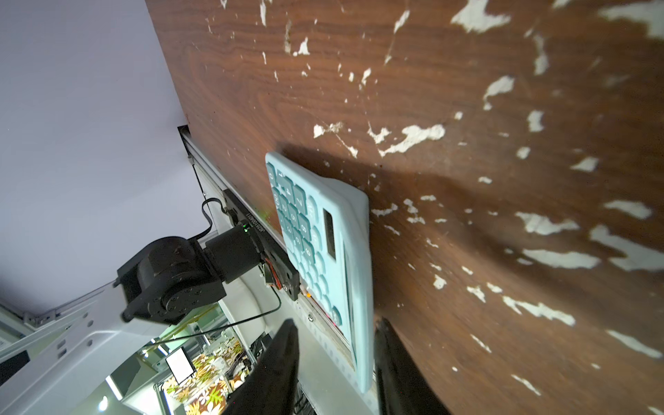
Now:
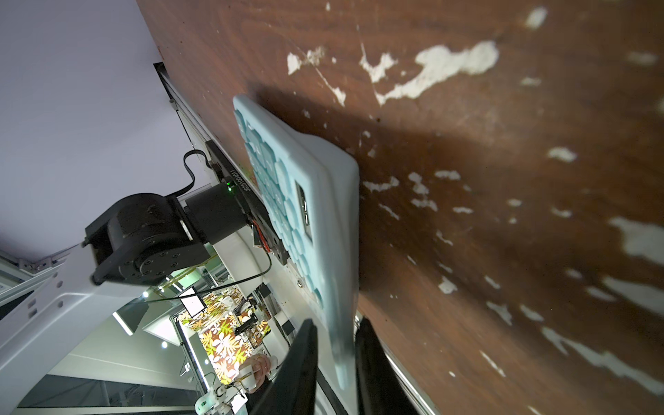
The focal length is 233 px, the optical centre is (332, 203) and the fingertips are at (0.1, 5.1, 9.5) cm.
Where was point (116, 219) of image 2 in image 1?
[147, 260]
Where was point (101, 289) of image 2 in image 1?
[129, 326]
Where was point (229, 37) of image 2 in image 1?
[264, 112]
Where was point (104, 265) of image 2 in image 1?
[136, 302]
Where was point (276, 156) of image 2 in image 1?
[306, 193]
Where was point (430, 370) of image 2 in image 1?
[437, 373]
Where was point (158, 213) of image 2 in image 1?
[184, 253]
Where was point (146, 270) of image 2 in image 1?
[171, 307]
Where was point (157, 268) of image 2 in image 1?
[180, 305]
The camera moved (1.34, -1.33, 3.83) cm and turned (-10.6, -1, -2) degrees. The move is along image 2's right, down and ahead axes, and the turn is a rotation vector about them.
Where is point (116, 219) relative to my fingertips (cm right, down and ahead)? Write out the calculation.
In image 1: (147, 260)
Lens distortion: small
With the camera's turn undone = (147, 260) rotated by (10.6, 1, 2) degrees = (157, 209)
Parallax in x = 157 − 116 = 41 px
Pixels from centre = 157 − 332 = -175 px
Depth = (focal length × move right − pixels from centre × move ahead) / parallax = (233 × 1.34 − (-175) × 3.83) / 41 = (312.22 − (-670.25)) / 41 = 982.47 / 41 = 24.0 cm
Right of the camera ≈ -22.4 cm
Down from the camera ≈ 1.6 cm
From the fingertips = (right, down, depth) − fingertips = (-22.4, 1.6, 24.0) − (0.1, 5.1, 9.5) = (-22.5, -3.5, 14.5) cm
Between the fingers? no
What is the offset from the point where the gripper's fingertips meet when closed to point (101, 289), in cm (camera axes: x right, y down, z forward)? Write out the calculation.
In image 1: (129, 326)
Lens distortion: small
With the camera's turn undone = (129, 326) rotated by (10.6, 1, 2) degrees = (147, 268)
Parallax in x = 147 − 101 = 46 px
Pixels from centre = 147 − 332 = -185 px
Depth = (focal length × move right − pixels from centre × move ahead) / parallax = (233 × 1.34 − (-185) × 3.83) / 46 = (312.22 − (-708.55)) / 46 = 1020.77 / 46 = 22.2 cm
Right of the camera ≈ -22.1 cm
Down from the camera ≈ 7.7 cm
From the fingertips = (right, down, depth) − fingertips = (-22.1, 7.7, 22.2) − (0.1, 5.1, 9.5) = (-22.2, 2.6, 12.7) cm
Between the fingers? no
